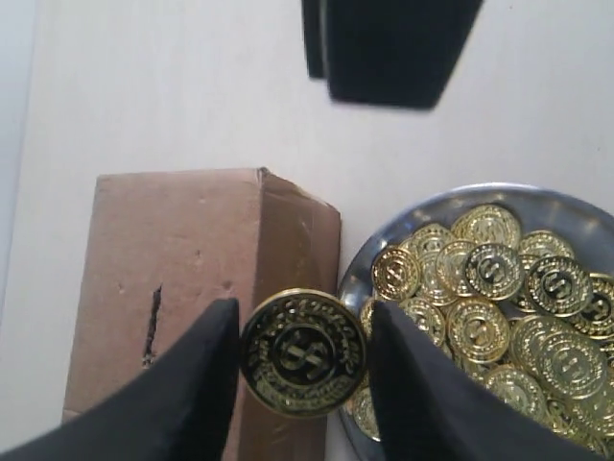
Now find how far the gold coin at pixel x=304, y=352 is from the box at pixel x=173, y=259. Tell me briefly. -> Looks like 180 mm.
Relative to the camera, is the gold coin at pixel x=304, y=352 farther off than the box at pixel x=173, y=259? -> no
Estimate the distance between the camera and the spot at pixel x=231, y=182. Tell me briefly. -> Roughly 265 mm.
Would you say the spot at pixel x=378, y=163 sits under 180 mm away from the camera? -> no
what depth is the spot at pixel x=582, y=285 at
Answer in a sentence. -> It's roughly 265 mm from the lens.
